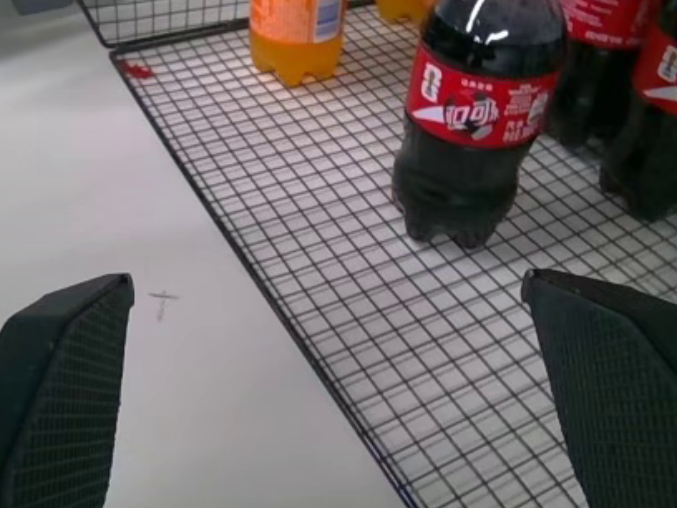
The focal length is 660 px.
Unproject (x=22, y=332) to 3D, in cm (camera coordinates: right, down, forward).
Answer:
(-3.7, 0.9, 7.2)

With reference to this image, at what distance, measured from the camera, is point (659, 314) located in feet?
0.262

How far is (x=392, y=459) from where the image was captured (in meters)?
0.248

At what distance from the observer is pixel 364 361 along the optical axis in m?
0.279

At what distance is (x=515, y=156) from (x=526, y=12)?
0.217 ft

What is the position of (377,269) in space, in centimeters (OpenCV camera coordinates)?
(1.8, 0.7, 31.9)

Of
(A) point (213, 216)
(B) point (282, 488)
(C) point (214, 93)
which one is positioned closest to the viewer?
(B) point (282, 488)

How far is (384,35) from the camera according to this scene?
49.1 centimetres

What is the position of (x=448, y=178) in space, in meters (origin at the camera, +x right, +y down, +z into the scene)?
(0.051, -0.036, 0.313)

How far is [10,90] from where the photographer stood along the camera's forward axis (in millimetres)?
392

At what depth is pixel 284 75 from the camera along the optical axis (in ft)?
1.396

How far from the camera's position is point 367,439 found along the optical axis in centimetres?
25.2

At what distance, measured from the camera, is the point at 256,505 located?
0.227 metres

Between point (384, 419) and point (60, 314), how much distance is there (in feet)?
0.655

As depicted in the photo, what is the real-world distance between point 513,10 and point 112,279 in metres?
0.226

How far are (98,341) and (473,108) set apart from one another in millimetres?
234

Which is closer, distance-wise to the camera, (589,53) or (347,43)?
(589,53)

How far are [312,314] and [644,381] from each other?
0.223 metres

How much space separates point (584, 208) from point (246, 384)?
0.711ft

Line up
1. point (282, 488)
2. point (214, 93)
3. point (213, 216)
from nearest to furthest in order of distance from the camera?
1. point (282, 488)
2. point (213, 216)
3. point (214, 93)

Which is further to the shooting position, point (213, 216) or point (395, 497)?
point (213, 216)

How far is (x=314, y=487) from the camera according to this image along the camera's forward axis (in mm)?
235
